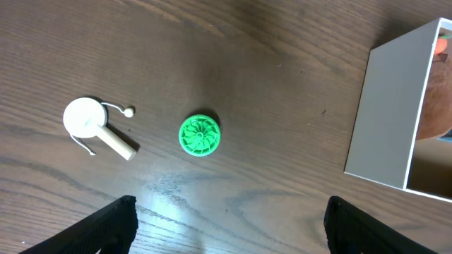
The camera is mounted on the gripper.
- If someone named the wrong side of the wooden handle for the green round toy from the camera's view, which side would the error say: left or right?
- left
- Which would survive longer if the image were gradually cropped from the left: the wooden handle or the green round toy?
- the green round toy
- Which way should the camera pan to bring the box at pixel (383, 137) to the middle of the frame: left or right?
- right
